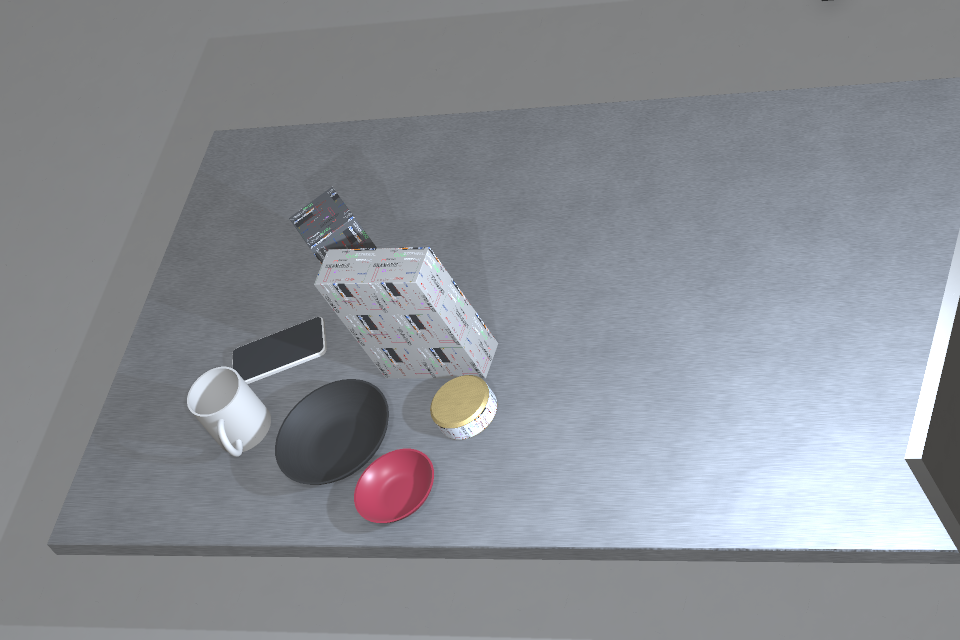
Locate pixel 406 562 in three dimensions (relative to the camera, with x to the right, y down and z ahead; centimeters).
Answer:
(-11.5, 37.9, 487.3)

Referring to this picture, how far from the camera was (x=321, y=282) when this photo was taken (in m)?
4.061

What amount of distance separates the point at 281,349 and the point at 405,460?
0.329m

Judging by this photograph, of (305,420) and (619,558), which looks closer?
(619,558)

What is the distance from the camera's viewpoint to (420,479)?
4070 millimetres

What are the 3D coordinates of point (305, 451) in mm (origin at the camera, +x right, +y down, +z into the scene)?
(-234, 176, 4186)

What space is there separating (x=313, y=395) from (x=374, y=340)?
0.433 ft

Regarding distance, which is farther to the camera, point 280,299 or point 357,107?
point 357,107

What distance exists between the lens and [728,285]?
13.285 feet

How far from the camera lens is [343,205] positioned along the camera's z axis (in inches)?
162.21

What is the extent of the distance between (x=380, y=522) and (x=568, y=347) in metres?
0.342

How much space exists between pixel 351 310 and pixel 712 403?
0.501m

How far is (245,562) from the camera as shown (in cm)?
502.1

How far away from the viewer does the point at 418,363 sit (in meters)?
4.154

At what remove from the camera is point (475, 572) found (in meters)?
4.800

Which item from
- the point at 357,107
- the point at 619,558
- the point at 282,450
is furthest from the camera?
the point at 357,107

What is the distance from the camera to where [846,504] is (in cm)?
375.3
